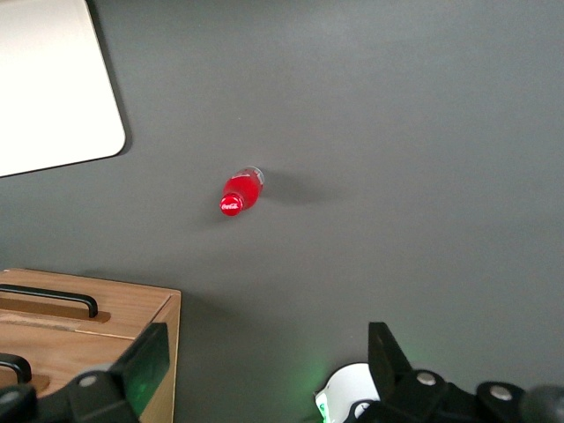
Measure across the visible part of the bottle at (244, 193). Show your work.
Physical size ≈ 5.1 cm
Endpoints: (225, 183), (256, 199)
Size in the image = sqrt((256 - 225)^2 + (199 - 183)^2) = 35 px
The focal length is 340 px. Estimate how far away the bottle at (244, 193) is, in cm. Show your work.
Distance = focal length * physical size / size in the image = 340 * 5.1 / 35 = 49.5 cm
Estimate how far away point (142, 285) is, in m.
0.654
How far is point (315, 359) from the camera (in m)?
0.698
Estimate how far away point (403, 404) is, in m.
0.083
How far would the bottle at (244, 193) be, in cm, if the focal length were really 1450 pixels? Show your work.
Distance = focal length * physical size / size in the image = 1450 * 5.1 / 35 = 211.3 cm
